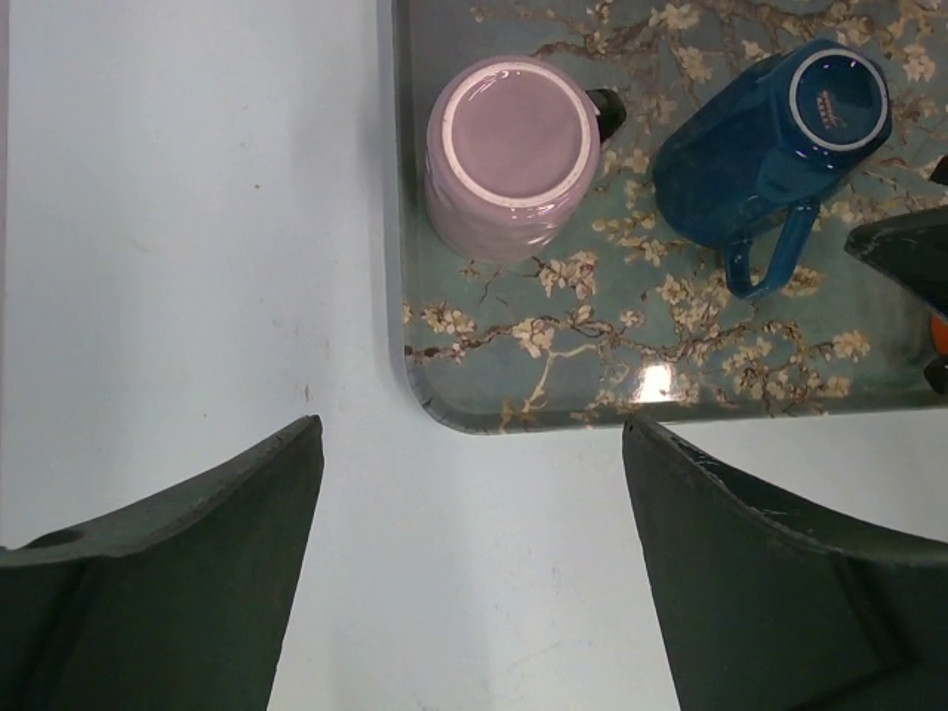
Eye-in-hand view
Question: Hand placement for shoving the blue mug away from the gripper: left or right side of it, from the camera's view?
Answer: Left.

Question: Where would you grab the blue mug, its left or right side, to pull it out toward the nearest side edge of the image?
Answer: Right.

